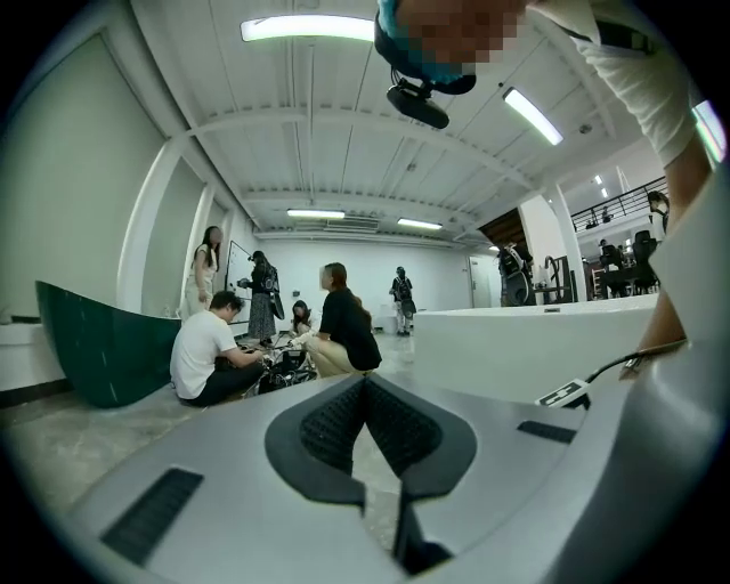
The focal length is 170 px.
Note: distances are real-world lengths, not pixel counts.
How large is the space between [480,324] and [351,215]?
13.080ft

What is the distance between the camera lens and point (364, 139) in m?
1.991

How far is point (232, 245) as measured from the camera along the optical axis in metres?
2.366

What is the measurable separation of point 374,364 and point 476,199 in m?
4.075

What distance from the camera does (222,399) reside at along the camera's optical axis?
0.839m

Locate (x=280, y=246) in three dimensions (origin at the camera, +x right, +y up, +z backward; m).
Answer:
(-2.302, 1.174, -4.305)

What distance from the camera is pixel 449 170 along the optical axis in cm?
254.9

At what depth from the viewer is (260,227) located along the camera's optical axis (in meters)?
3.914

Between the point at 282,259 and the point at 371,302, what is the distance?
2.681 m

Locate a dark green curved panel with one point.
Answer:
(91, 343)

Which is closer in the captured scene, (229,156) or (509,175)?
(229,156)

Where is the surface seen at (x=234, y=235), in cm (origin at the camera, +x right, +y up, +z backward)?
(-265.8, 111.6, -292.4)

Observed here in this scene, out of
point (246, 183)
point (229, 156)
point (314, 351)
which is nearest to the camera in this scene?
point (314, 351)

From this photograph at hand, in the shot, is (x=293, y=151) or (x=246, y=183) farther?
(x=246, y=183)

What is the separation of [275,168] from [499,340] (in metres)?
3.529

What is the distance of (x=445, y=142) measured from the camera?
1821 millimetres

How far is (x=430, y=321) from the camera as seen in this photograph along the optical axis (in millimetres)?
1076

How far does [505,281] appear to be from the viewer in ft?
7.041
